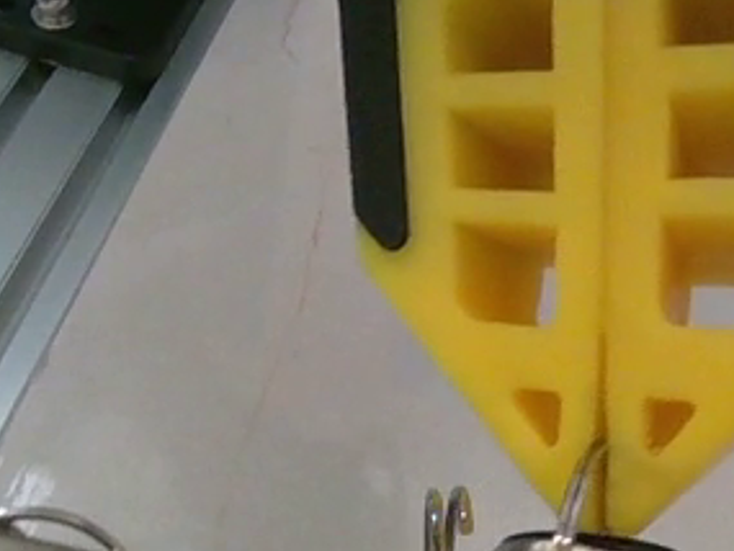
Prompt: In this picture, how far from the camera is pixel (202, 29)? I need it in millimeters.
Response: 344

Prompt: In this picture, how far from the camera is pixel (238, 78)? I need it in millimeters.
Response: 331

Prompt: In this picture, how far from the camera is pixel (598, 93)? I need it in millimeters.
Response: 90

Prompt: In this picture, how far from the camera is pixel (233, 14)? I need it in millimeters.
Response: 350

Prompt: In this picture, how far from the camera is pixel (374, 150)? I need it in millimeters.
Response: 101

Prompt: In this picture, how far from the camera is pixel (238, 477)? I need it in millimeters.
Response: 240

